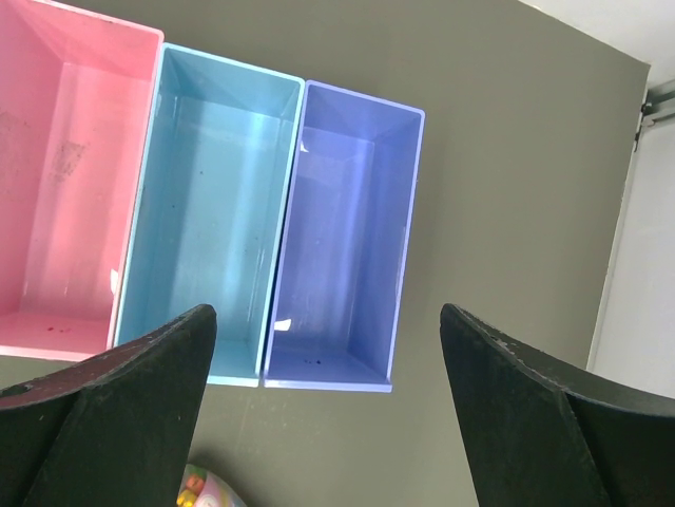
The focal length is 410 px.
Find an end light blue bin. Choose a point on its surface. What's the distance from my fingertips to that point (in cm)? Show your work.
Where the fingertips would meet: pixel (327, 313), depth: about 14.9 cm
End light blue bin: pixel (360, 142), depth: about 31.0 cm
Ahead = object depth - fingertip depth = 31.0 - 14.9 = 16.1 cm
Right of the fingertips: about 2.1 cm
Down from the fingertips: about -10.6 cm
Total distance = sqrt(ahead^2 + right^2 + down^2) = sqrt(16.1^2 + 2.1^2 + (-10.6)^2) = 19.4 cm
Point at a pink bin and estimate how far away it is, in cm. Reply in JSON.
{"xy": [78, 69], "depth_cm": 25.8}
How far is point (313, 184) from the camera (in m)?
0.301
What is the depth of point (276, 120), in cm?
29.0
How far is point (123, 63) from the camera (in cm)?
24.6
